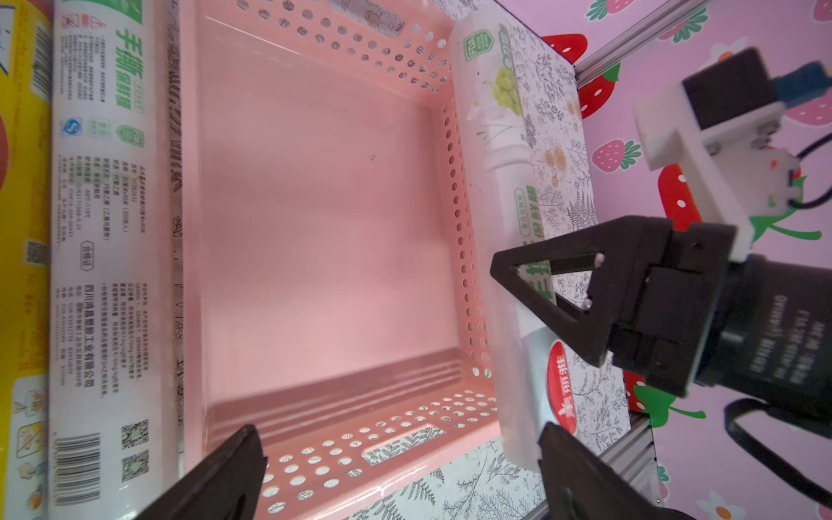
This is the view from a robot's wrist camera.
**Please find the distance between the perforated pink basket at (336, 340) and the gripper's fingertips. In centimeters, please. Leave out the unit.**
16.6

**How deep is the outer white roll at (111, 347) relative to the fingertips, in the gripper's pointing direction, in centimeters? Leave out the unit.**
4.8

**Does the outer white roll at (111, 347) appear on the left or right relative to the tool tip?**
left

